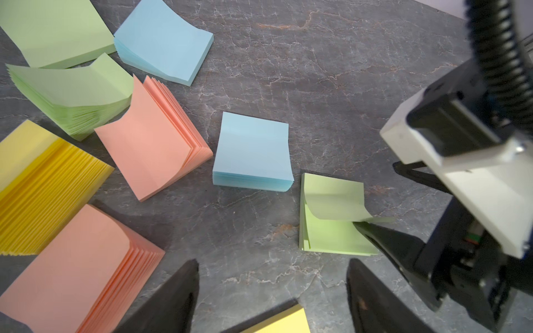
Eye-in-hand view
1. A sideways reach starts at the green page at (60, 33) and ends at the blue page at (252, 150). Which image direction is that, right or left?
Right.
2. If a push sent the green page at (60, 33) sliding toward the blue page at (252, 150), which direction would it head from the camera's viewpoint, right or left?
Right.
